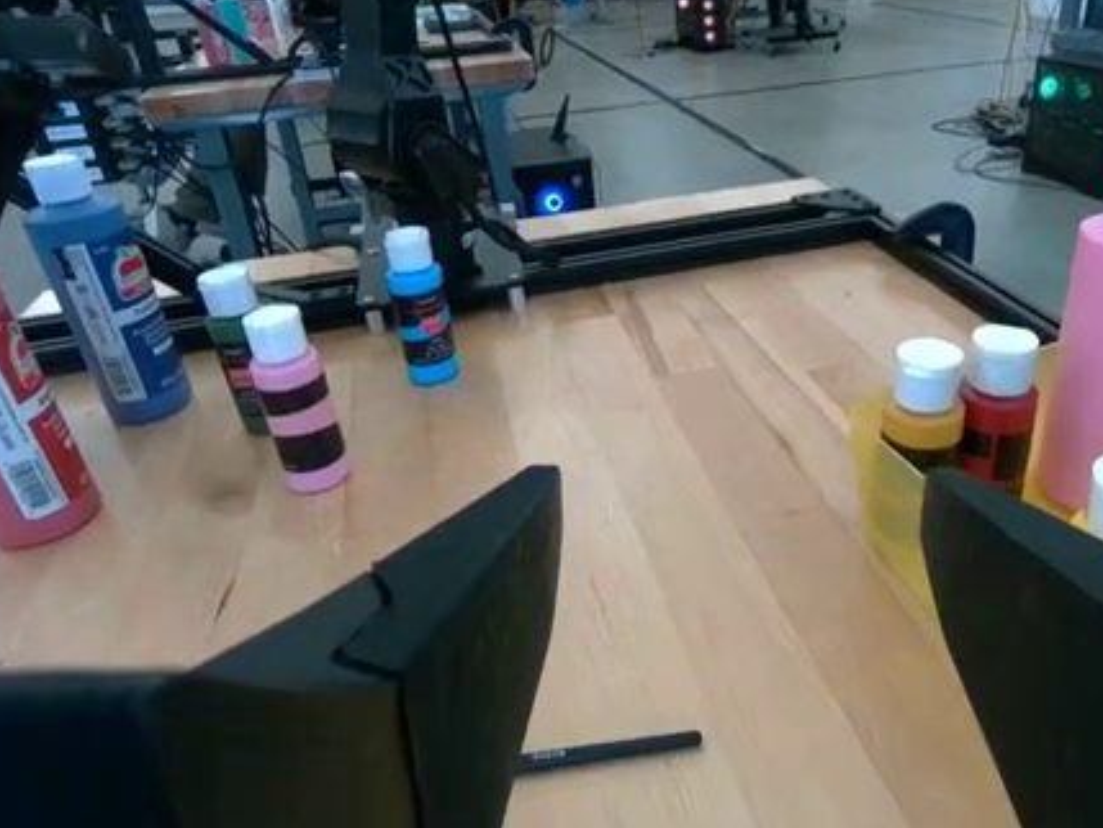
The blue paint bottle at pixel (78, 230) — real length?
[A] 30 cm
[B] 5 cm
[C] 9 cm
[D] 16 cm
[D] 16 cm
